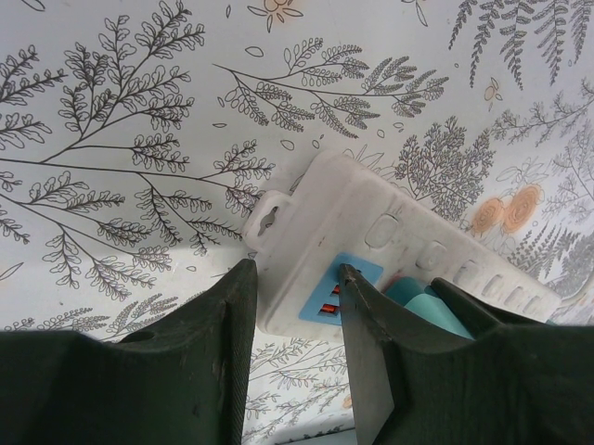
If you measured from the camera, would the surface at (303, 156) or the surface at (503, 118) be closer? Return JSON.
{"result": "surface at (303, 156)"}
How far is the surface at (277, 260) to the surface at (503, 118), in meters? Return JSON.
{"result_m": 0.156}
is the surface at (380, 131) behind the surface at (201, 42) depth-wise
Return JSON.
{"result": true}
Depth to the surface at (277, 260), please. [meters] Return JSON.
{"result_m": 0.152}
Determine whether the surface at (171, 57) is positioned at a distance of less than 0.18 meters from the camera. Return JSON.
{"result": true}
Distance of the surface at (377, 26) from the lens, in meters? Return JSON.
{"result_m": 0.140}
